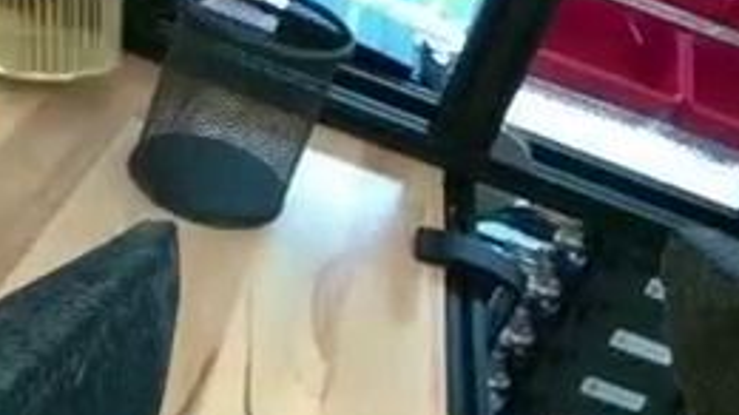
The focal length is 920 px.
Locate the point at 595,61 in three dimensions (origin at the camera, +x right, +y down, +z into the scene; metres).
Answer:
(0.613, -0.401, 2.496)

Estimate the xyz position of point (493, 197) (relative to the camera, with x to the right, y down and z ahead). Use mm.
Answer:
(78, -7, 588)

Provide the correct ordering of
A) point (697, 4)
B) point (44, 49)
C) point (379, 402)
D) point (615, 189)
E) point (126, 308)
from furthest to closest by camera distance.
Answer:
point (697, 4), point (615, 189), point (44, 49), point (379, 402), point (126, 308)

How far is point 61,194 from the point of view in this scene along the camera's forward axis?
418mm

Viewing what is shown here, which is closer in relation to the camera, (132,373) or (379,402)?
(132,373)

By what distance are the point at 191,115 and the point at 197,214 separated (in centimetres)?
4.8

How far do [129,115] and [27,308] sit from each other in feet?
1.42

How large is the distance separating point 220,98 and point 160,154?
1.67 inches

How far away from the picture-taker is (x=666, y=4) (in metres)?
2.35

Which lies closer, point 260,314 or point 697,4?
point 260,314

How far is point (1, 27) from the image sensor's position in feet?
1.54

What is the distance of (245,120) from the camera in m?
0.44

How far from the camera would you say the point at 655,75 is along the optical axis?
2501 millimetres

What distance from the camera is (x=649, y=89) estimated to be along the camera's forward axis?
2467 mm

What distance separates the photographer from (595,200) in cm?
58.8

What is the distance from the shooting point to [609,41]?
8.210 ft

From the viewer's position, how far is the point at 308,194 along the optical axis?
50.1 centimetres

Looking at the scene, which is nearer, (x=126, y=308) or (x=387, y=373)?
(x=126, y=308)

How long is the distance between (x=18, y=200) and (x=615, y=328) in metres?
0.39

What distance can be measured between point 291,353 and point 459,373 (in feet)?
0.26

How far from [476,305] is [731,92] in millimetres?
2258

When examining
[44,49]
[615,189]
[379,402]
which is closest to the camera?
[379,402]

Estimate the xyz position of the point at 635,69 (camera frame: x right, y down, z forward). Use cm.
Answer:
(72.4, -38.0, 251.1)
